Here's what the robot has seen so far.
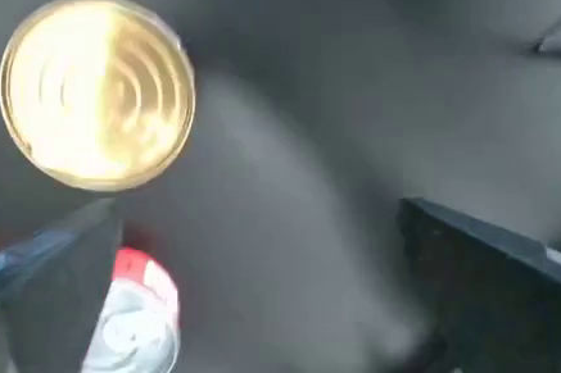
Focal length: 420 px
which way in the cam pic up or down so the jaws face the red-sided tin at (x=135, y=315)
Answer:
down
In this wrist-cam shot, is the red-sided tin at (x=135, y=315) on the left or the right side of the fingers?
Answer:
left
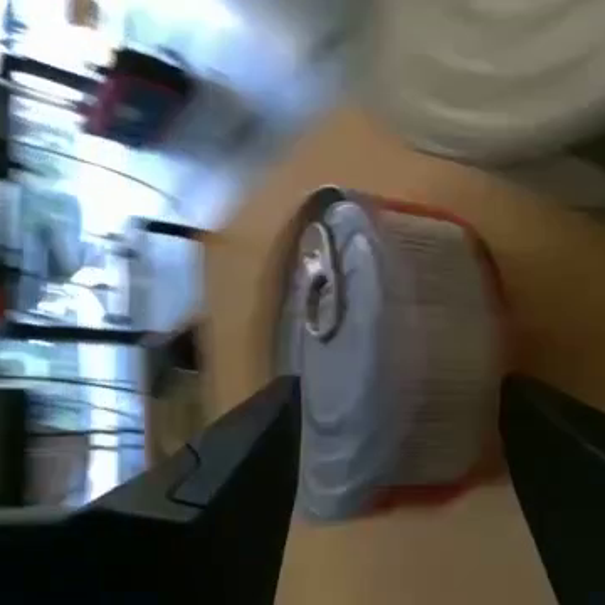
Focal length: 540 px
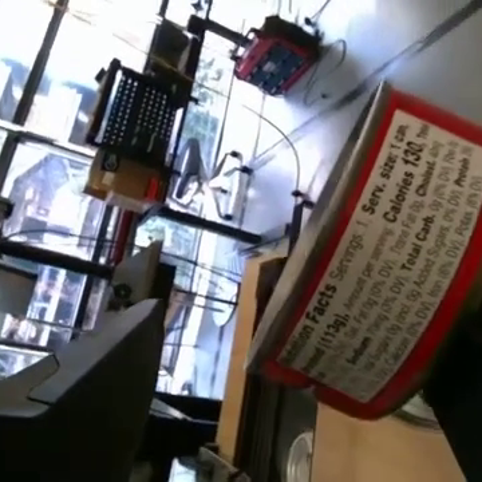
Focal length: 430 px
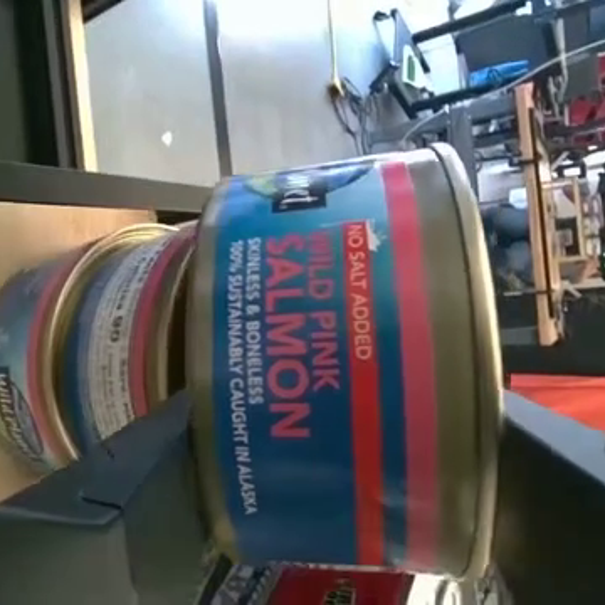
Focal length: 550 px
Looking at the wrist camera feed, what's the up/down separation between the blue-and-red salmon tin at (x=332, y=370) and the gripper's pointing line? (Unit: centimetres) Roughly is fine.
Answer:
up 2 cm
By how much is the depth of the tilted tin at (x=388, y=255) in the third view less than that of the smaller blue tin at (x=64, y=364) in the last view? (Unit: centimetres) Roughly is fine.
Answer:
6 cm
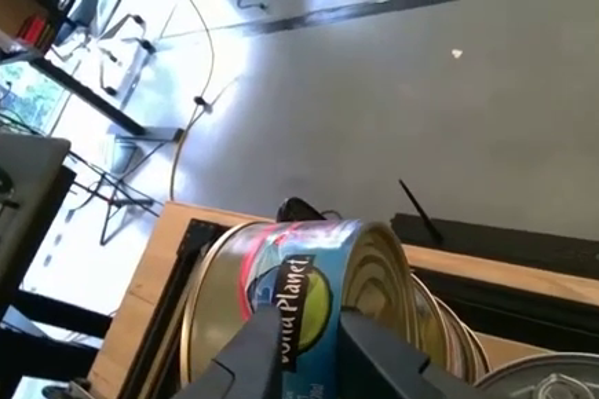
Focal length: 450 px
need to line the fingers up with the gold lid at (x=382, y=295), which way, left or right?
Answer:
right
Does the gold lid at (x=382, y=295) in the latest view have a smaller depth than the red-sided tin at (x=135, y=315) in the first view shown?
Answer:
yes
